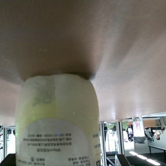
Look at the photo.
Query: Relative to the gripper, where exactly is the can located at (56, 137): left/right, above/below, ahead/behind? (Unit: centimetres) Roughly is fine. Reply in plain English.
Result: 0 cm left, 4 cm up and 5 cm back, gripper frame.
